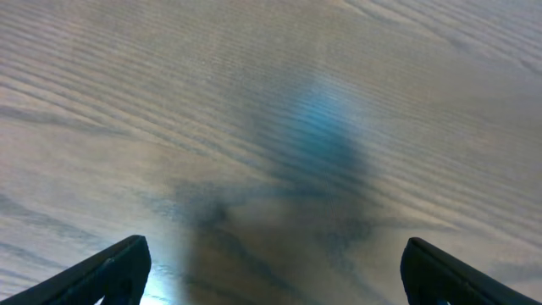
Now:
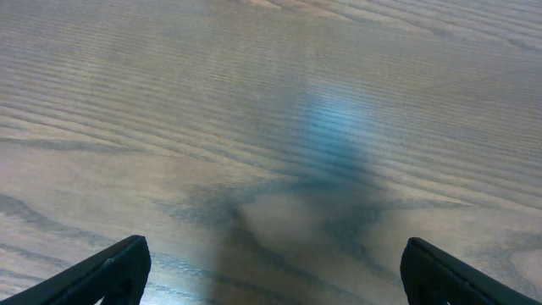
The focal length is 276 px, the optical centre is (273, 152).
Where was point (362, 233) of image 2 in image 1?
[353, 249]
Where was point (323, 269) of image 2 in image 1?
[309, 283]
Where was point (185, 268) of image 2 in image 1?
[164, 271]
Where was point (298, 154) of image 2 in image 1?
[296, 158]
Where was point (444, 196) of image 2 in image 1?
[438, 219]
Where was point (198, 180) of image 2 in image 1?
[186, 174]
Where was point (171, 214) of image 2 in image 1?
[153, 209]
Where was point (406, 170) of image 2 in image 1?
[405, 188]
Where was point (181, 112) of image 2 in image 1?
[174, 95]
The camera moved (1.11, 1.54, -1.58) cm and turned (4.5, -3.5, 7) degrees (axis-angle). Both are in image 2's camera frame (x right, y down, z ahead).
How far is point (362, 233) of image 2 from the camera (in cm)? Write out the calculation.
Match in image 1: (353, 249)
Lens distortion: small
Without the rotation = (353, 249) rotated by (-4.5, 3.5, -7) degrees = (388, 264)
Disparity in y = 264 - 233 = 31 px
Pixels from centre = 264 - 152 = 112 px
Depth = (focal length * move down - pixels from centre * move ahead) / disparity = (276 * 1.54 - 112 * (-1.58)) / 31 = (425.04 - (-176.96)) / 31 = 602 / 31 = 19.4 cm
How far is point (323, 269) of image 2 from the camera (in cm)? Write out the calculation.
Match in image 1: (309, 283)
Lens distortion: small
Without the rotation = (309, 283) rotated by (-4.5, 3.5, -7) degrees = (346, 306)
Disparity in y = 306 - 269 = 37 px
Pixels from centre = 306 - 152 = 154 px
Depth = (focal length * move down - pixels from centre * move ahead) / disparity = (276 * 1.54 - 154 * (-1.58)) / 37 = (425.04 - (-243.32)) / 37 = 668.36 / 37 = 18.1 cm
